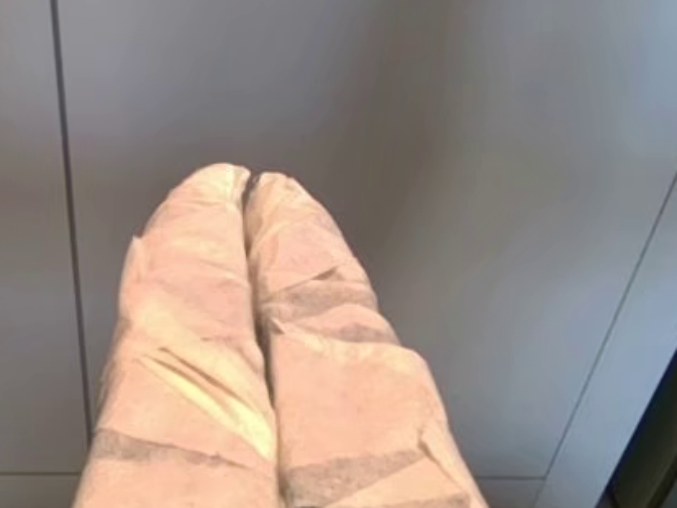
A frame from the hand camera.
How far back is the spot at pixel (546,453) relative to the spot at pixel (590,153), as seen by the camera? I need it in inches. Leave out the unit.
10.8

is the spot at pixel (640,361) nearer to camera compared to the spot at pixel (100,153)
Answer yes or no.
no

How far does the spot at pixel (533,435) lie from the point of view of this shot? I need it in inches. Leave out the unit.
43.2

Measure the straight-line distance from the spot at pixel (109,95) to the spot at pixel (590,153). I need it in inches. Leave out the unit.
14.2

